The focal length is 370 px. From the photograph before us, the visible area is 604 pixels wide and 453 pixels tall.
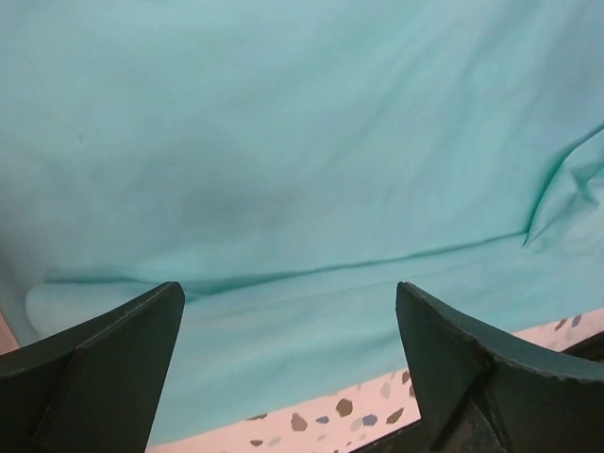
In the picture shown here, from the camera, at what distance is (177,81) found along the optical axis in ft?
0.669

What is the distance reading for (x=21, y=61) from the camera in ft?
0.587

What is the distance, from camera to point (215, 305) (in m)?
0.245

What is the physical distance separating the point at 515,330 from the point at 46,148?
0.402 meters

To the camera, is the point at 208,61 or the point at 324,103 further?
the point at 324,103

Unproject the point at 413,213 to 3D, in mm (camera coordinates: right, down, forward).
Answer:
(80, -12, 279)

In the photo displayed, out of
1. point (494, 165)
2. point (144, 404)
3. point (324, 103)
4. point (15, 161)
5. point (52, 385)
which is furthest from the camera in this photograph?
point (494, 165)

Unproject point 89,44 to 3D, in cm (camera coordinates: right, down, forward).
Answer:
(-11.2, -9.5, 18.6)

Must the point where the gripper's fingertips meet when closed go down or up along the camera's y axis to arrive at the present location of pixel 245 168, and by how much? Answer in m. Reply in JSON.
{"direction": "up", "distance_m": 0.062}

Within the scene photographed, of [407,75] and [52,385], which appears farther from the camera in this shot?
[407,75]

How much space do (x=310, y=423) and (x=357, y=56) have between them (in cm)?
27.8

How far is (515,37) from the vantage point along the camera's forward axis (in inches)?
10.54

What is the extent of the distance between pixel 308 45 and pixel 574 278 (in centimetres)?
34.1

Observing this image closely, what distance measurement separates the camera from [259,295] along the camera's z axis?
0.832 ft

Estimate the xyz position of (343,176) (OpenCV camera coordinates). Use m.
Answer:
(0.024, -0.037, 0.252)

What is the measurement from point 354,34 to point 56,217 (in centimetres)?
20.6

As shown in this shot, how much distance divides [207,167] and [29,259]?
0.360 ft

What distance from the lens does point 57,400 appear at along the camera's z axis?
7.2cm

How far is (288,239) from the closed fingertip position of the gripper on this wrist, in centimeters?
10.4

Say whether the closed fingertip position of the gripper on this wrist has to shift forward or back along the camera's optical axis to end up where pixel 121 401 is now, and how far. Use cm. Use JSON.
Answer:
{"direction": "back", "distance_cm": 5.0}

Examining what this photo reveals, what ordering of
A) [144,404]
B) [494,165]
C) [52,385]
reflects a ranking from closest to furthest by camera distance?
[52,385], [144,404], [494,165]

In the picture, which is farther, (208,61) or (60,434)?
(208,61)

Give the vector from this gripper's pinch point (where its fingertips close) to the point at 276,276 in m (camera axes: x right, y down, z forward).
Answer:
(-0.013, 0.008, 0.107)

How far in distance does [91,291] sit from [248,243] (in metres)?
0.097

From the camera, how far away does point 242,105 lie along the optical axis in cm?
21.8

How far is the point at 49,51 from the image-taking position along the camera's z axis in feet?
0.595

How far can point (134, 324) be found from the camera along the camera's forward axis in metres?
0.105
